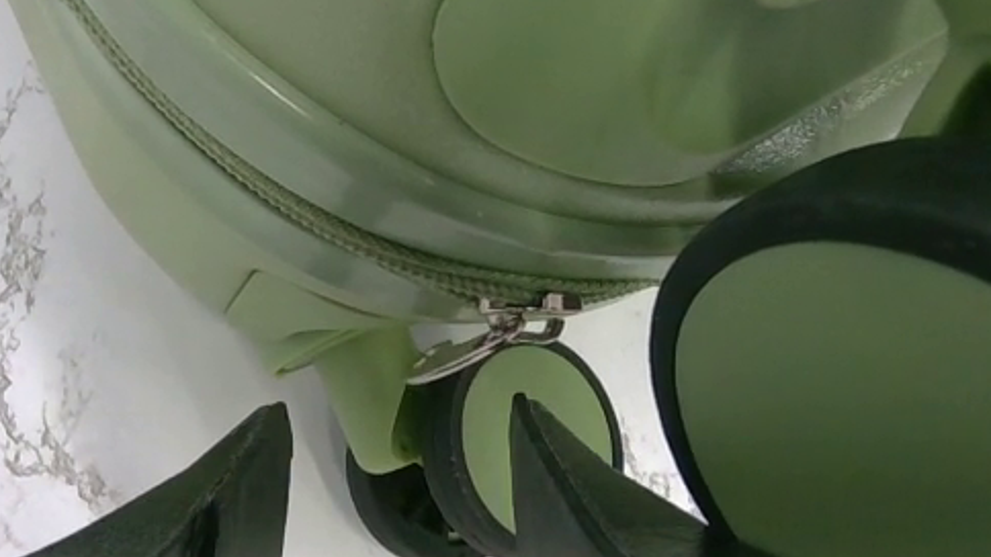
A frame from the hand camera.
Looking at the image, the wheel located at [467, 433] is positioned relative to the luggage located at [385, 80] in this vertical direction: down.
Judged by distance to the camera, the wheel located at [467, 433] versus the luggage located at [385, 80] is farther.
Decreasing the gripper's distance from the wheel located at [467, 433] requires a lateral move to the right.
